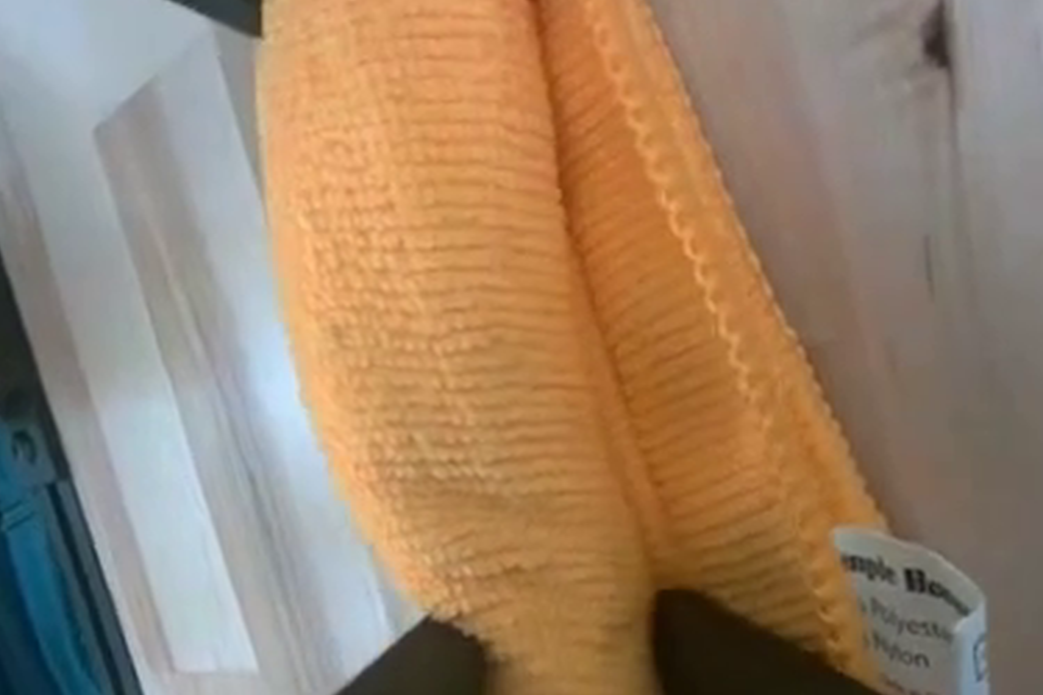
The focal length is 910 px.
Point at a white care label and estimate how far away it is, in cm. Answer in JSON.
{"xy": [924, 621], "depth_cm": 8.1}
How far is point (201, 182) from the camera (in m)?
0.133
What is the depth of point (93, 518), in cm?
18.2
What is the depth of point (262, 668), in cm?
15.8
